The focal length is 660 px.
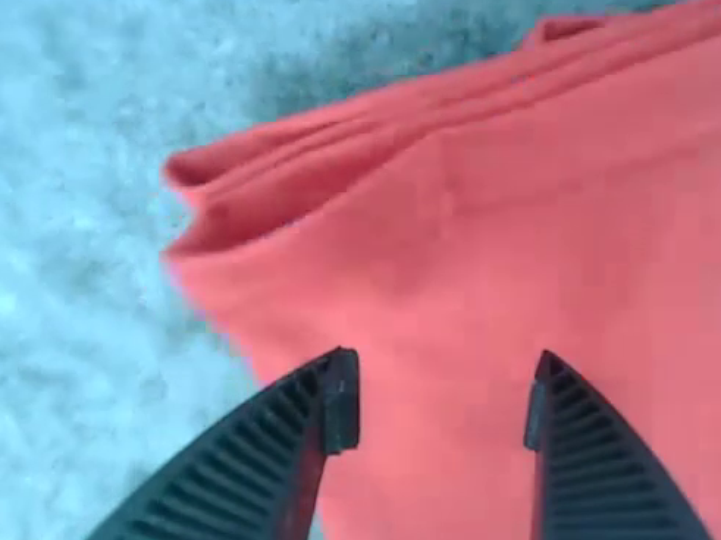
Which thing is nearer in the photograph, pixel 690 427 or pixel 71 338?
pixel 690 427

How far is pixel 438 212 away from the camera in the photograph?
4.77 inches

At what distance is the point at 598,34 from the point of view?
108 mm

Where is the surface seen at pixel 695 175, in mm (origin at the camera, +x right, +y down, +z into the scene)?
(62, -17, 118)

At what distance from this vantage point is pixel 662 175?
119mm

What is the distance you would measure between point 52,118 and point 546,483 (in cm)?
14.0

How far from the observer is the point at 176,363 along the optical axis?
19.0cm

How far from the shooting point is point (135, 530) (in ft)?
0.283

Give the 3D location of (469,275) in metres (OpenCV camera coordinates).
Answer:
(0.022, 0.001, 0.133)

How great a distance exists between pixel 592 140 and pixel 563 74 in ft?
0.043

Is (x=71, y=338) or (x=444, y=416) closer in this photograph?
(x=444, y=416)

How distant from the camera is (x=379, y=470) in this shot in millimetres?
157

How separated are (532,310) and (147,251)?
0.330 feet

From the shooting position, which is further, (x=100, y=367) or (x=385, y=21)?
(x=100, y=367)

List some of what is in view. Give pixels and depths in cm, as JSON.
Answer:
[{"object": "red shirt", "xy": [585, 204], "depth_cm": 12.3}]

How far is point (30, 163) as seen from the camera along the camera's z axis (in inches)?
6.67

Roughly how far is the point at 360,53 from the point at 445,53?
2.0 cm

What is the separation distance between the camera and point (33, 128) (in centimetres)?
16.6
